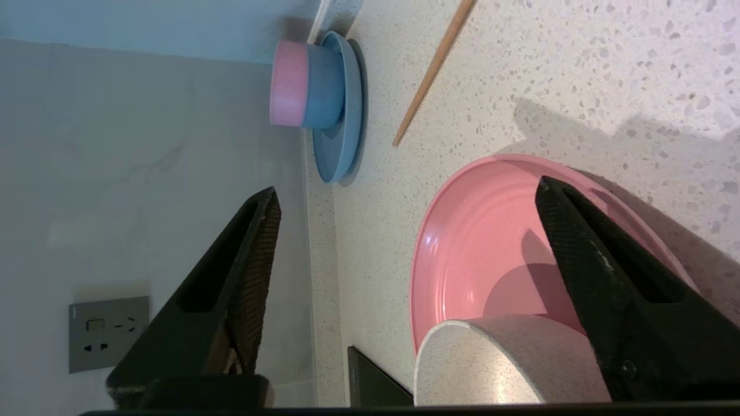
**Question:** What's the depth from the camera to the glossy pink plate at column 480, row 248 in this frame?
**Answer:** Estimated at 9.3 in.

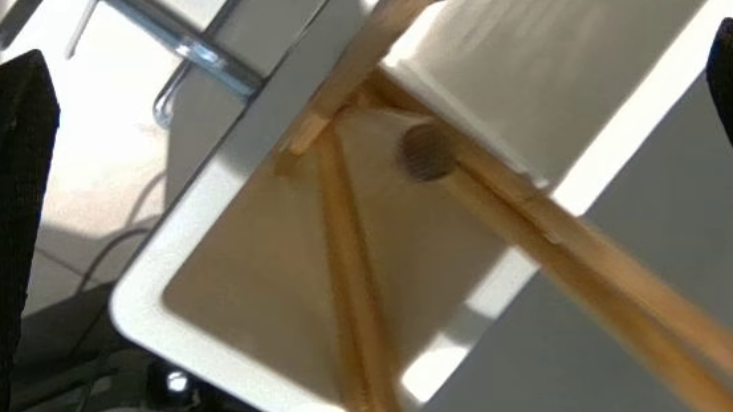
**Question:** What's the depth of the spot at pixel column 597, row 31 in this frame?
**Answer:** Estimated at 8.5 in.

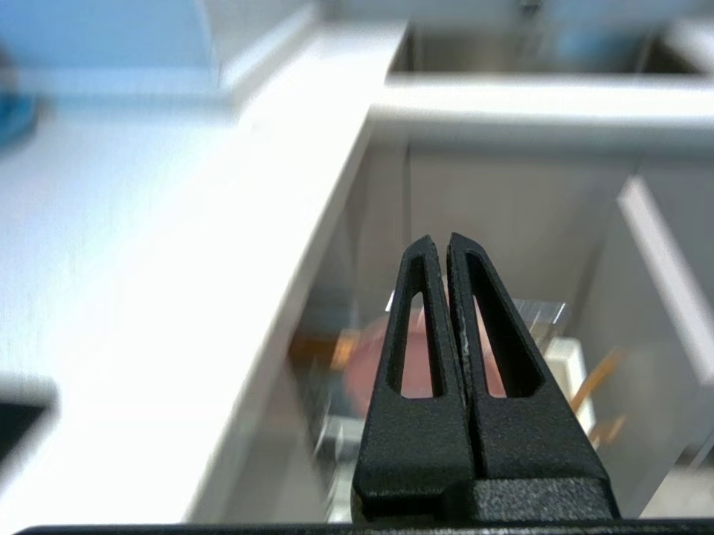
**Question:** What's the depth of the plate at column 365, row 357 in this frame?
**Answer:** Estimated at 24.9 in.

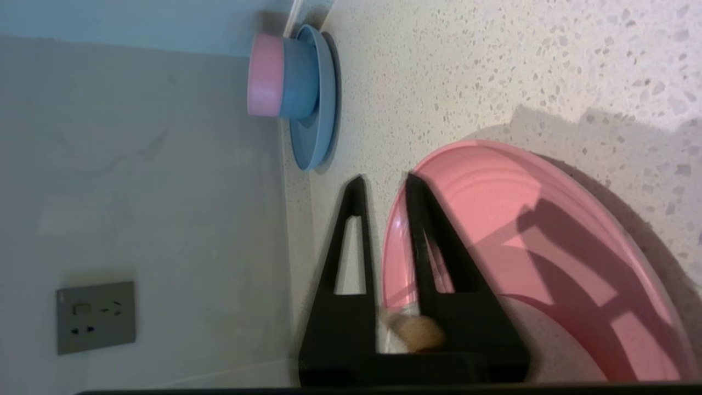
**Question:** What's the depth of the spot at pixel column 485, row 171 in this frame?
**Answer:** Estimated at 7.5 in.

